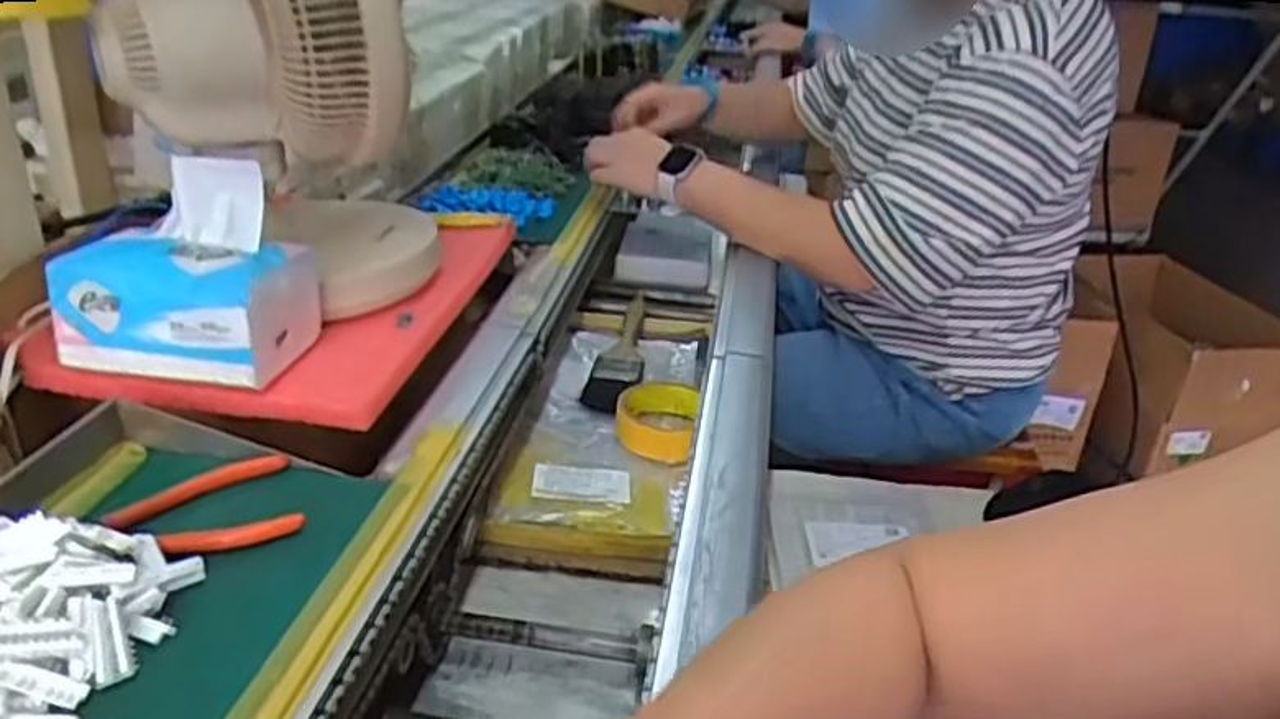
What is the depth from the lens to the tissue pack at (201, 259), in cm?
60.6
